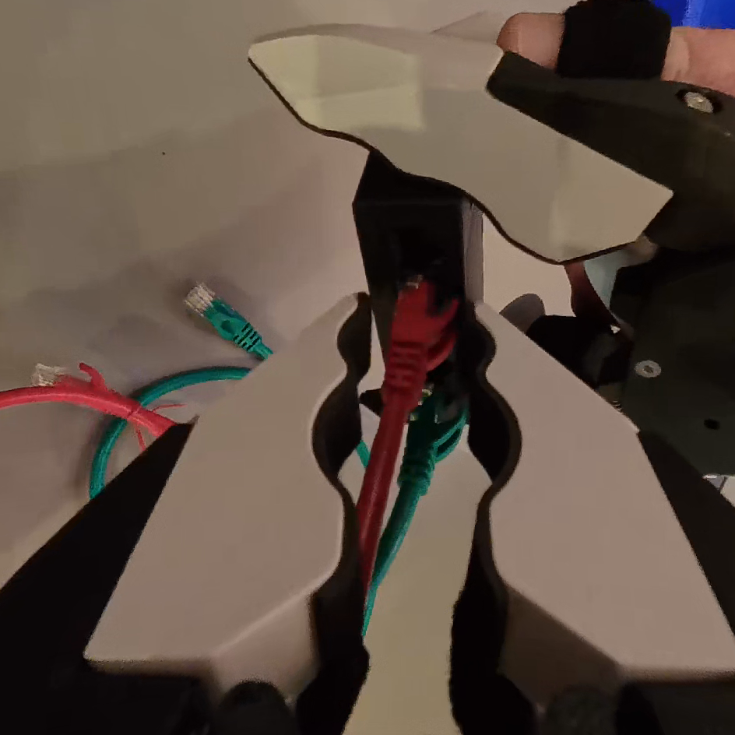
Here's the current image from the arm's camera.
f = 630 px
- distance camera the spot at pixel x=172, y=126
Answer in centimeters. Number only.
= 29.6
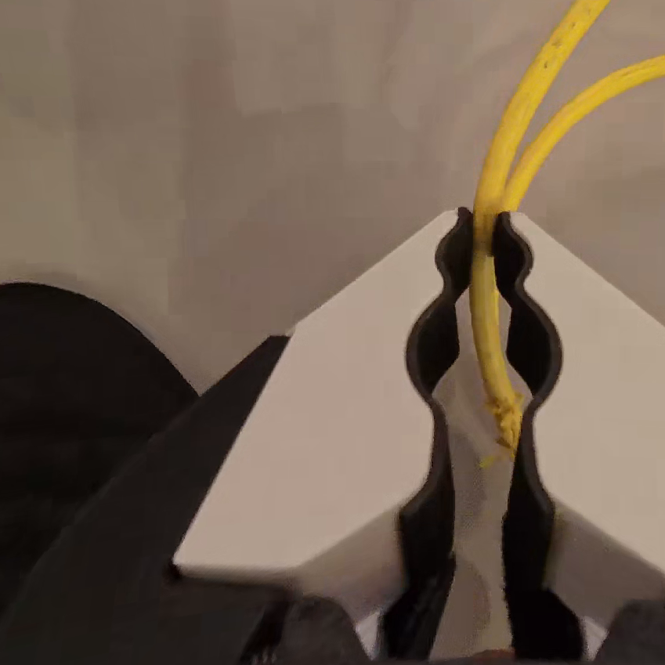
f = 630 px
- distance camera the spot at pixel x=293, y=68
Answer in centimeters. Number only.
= 21.5
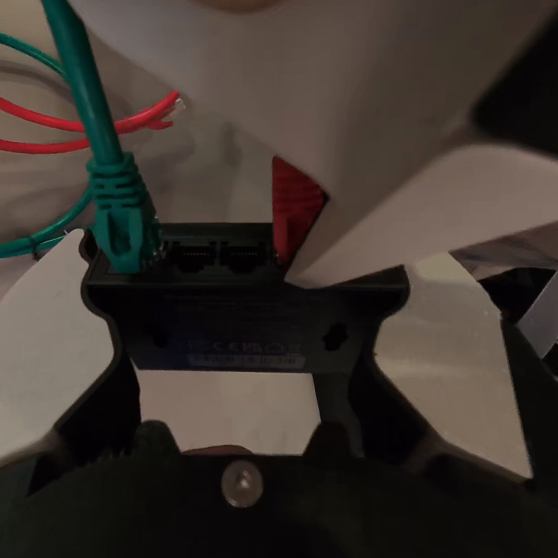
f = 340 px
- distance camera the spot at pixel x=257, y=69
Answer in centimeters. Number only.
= 3.4
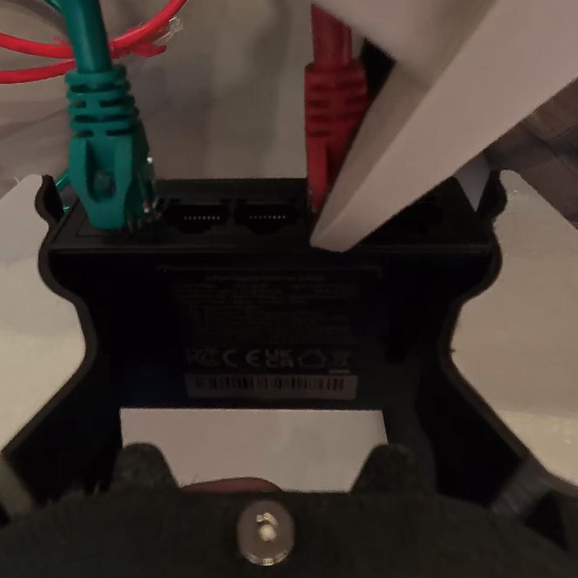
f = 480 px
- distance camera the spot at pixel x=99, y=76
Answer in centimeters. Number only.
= 7.5
